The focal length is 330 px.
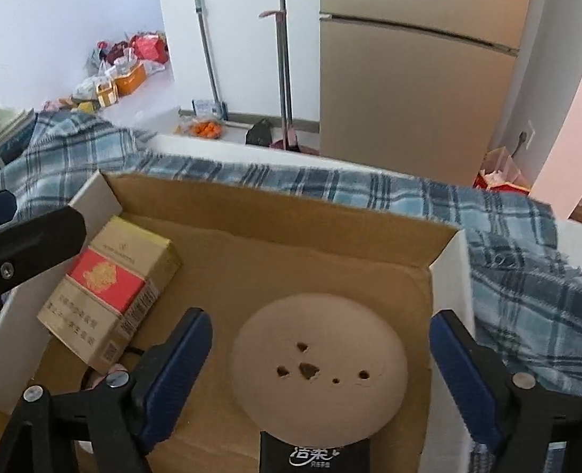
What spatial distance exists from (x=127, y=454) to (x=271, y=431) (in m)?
0.084

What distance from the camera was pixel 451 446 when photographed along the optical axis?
103 millimetres

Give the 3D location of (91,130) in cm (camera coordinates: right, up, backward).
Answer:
(-20.6, 10.4, -27.5)

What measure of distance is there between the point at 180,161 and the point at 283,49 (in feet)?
2.961

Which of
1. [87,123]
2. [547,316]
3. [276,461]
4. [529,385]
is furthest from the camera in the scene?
[87,123]

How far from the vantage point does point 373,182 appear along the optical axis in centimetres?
24.7

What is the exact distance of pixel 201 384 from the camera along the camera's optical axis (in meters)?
0.154

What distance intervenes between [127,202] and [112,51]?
2769mm

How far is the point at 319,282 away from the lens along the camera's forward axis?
0.189 meters

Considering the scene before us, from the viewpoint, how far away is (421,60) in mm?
693

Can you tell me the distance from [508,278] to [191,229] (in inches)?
8.51

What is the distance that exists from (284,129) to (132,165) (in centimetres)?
102.9

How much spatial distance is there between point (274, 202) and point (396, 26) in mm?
739

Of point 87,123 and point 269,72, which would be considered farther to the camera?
point 269,72

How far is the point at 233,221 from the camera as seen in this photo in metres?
0.204

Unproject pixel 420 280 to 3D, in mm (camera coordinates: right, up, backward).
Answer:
(77, -27, -185)

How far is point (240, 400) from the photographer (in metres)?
0.129

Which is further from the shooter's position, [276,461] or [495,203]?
[495,203]

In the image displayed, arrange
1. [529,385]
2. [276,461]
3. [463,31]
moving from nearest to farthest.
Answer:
[529,385], [276,461], [463,31]

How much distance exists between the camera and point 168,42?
1393mm

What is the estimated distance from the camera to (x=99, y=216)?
20.5 cm

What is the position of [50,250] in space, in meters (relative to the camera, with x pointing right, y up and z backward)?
(-0.088, -0.006, -0.095)

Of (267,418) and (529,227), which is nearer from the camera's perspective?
(267,418)
